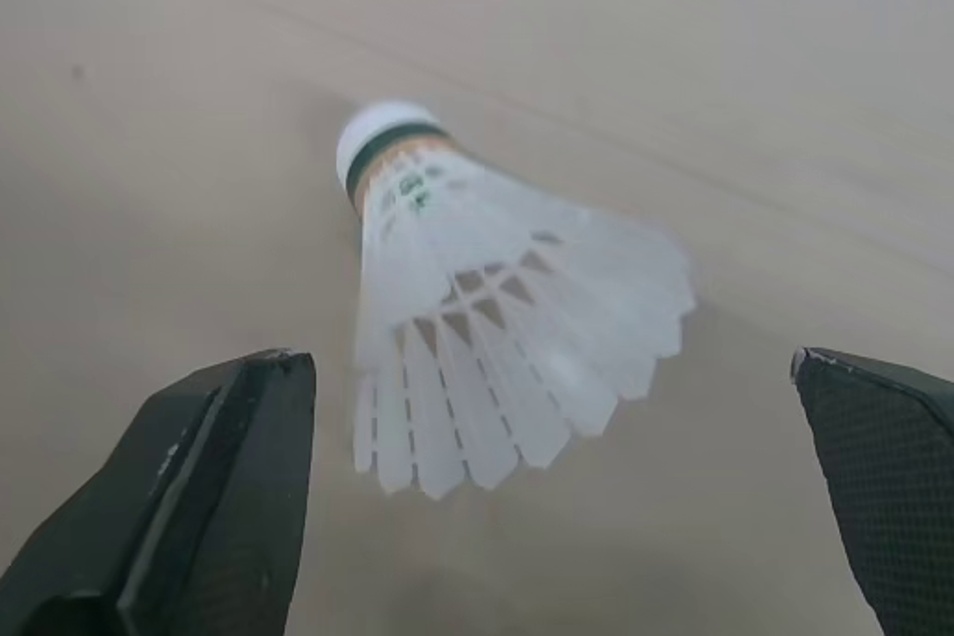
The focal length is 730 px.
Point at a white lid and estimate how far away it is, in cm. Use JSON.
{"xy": [376, 119], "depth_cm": 15.4}
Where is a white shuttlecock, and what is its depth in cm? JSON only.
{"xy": [518, 309], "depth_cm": 15.7}
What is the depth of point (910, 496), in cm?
7.5
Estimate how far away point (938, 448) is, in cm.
7.0
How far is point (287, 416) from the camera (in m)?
0.09
